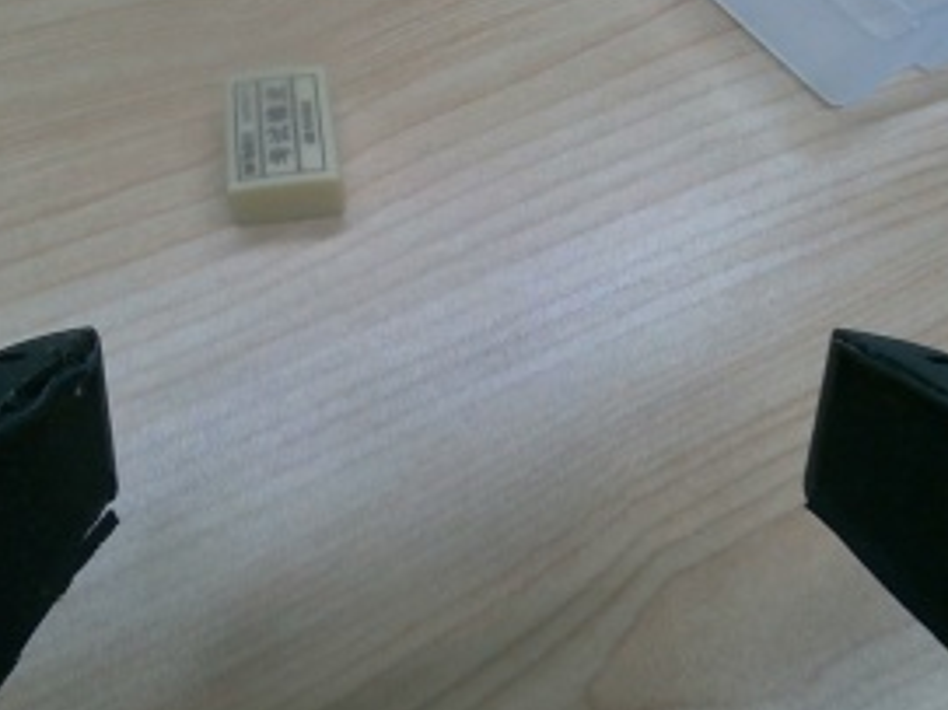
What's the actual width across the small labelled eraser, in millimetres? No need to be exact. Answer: 22 millimetres
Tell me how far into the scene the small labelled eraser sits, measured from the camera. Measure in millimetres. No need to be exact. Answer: 149 millimetres
